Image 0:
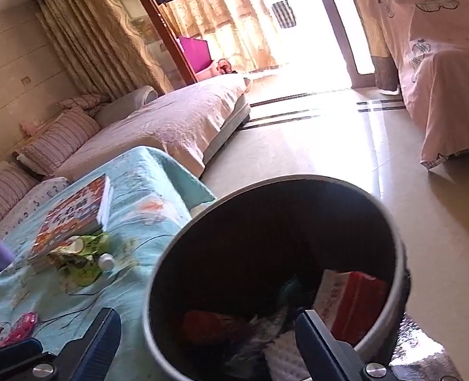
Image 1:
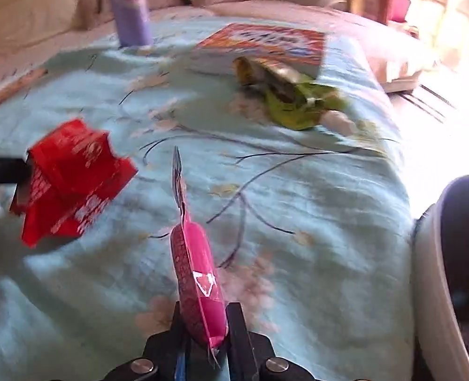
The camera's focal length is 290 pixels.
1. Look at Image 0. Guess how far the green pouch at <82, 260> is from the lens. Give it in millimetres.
Its depth is about 336 mm.
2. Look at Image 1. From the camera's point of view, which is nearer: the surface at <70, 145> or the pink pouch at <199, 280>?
It looks like the pink pouch at <199, 280> is nearer.
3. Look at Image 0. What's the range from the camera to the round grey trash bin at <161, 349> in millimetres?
Around 173 mm.
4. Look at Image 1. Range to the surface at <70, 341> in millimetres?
Roughly 105 mm from the viewpoint.
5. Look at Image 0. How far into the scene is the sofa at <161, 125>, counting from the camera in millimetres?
Approximately 1382 mm.
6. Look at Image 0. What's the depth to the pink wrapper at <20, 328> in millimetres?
264 mm, roughly.
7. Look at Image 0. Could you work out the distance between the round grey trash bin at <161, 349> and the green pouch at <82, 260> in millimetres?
About 223 mm, straight-line.
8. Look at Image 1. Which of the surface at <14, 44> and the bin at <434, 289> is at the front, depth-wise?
The bin at <434, 289> is closest.
